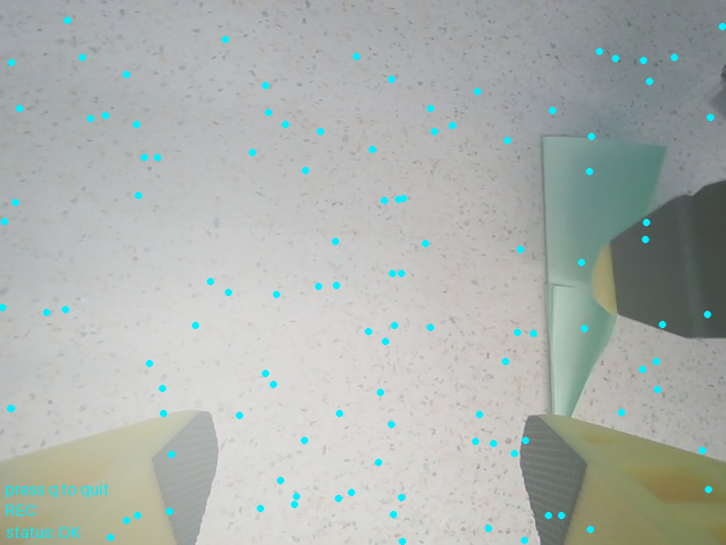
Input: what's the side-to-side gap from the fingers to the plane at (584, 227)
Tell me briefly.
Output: Looks like 5.4 inches right.
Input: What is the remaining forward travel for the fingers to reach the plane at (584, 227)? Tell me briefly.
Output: 7.9 inches forward.
